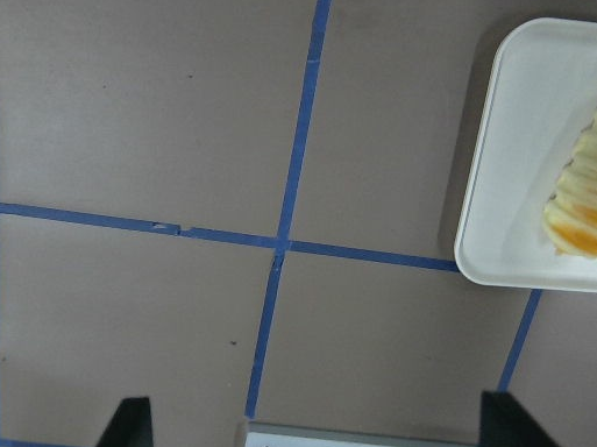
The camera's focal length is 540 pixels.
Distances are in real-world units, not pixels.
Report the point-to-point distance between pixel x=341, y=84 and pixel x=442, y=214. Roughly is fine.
roughly 14 cm

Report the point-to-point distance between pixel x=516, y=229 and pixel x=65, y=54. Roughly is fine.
roughly 40 cm

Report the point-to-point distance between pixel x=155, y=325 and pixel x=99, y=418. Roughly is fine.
roughly 12 cm

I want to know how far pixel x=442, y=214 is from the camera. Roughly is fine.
roughly 47 cm

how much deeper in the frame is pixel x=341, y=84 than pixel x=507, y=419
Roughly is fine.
roughly 29 cm

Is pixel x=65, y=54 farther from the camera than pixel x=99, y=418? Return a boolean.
false

